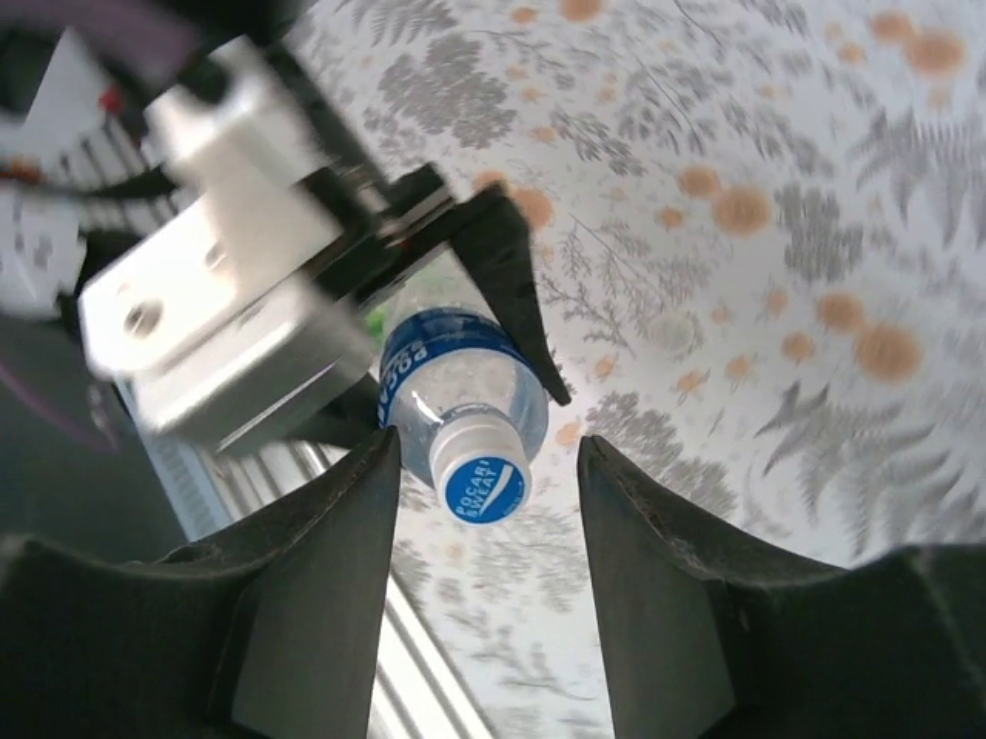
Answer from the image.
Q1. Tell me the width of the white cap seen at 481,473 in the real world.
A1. 2.8 cm

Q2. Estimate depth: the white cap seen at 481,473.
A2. 18.0 cm

